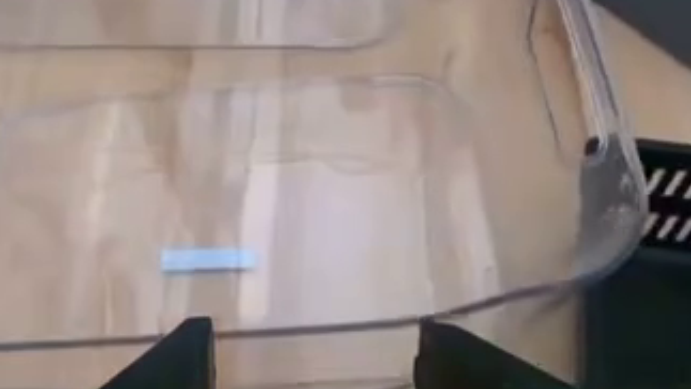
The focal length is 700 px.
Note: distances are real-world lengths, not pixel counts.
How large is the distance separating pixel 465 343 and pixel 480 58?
10.71 inches

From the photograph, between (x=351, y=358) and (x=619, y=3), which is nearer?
(x=351, y=358)

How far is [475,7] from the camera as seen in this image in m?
0.367

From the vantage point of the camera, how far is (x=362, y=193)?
0.308 m

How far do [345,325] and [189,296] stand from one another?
0.215 feet

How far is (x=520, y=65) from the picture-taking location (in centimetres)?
34.7

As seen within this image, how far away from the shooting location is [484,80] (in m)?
0.343

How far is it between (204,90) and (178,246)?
0.281 ft

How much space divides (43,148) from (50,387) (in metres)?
0.118

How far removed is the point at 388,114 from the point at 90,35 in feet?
0.531

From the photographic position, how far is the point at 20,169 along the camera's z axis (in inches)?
12.16

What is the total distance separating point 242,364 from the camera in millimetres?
267

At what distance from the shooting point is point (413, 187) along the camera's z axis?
31.1 centimetres

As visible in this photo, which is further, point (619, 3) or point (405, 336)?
point (619, 3)

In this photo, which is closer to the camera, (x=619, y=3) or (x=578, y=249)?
(x=578, y=249)

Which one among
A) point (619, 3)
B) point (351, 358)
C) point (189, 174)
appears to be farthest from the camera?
point (619, 3)

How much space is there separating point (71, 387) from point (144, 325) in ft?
0.122

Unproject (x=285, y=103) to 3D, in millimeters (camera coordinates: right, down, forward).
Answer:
(-30, -44, 333)

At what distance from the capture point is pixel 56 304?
0.903ft

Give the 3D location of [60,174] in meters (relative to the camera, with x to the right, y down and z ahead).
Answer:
(-0.133, -0.010, 0.308)

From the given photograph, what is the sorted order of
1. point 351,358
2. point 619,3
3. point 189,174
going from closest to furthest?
1. point 351,358
2. point 189,174
3. point 619,3

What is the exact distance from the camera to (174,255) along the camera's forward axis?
0.949 ft

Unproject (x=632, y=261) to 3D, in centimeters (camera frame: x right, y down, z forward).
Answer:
(11.5, 2.8, 29.5)
